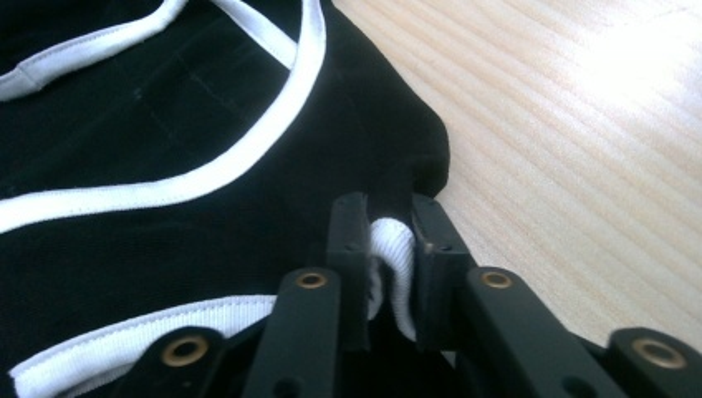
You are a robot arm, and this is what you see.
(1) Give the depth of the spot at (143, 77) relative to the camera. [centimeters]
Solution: 14.7 centimeters
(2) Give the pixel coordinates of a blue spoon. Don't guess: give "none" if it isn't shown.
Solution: none
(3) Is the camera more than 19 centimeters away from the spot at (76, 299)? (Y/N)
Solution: N
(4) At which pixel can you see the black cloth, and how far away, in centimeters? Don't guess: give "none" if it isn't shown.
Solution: (166, 231), 10.4 centimeters
